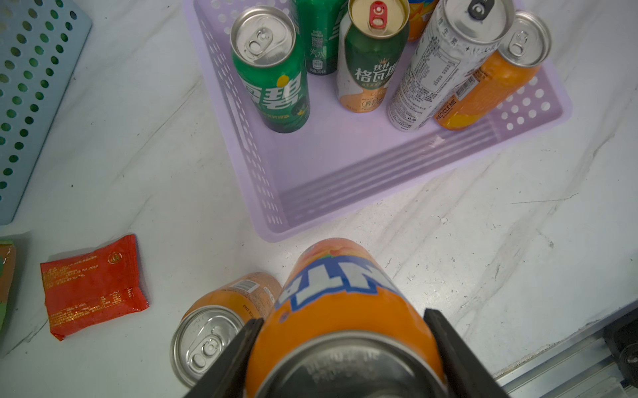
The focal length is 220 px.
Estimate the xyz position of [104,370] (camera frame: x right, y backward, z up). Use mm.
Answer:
(-251, -249, -179)

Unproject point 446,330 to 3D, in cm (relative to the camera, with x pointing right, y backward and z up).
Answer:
(3.7, -7.1, -3.9)

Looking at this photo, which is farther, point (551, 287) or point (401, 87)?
point (551, 287)

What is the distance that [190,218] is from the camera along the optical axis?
0.894ft

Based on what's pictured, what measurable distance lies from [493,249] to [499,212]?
4.6 cm

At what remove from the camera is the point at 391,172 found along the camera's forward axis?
28.9 centimetres

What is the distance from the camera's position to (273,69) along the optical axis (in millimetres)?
185

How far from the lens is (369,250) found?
0.28 m

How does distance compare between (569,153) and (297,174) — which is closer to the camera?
(297,174)

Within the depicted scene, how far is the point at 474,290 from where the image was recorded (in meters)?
0.28

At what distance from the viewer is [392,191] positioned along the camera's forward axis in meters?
0.21

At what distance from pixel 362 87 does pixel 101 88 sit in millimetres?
332

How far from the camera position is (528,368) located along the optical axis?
0.27 meters

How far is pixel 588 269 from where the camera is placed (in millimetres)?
289

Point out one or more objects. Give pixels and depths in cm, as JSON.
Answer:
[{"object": "table", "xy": [483, 241], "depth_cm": 28.6}, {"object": "orange can", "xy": [340, 282], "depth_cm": 7.5}, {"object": "basket", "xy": [272, 235], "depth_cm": 19.6}]

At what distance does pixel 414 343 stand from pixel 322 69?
297 millimetres

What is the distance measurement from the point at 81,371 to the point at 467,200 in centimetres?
48.9

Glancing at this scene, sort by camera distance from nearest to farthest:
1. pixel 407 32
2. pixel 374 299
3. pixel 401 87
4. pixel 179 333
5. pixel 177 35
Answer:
1. pixel 374 299
2. pixel 179 333
3. pixel 407 32
4. pixel 401 87
5. pixel 177 35
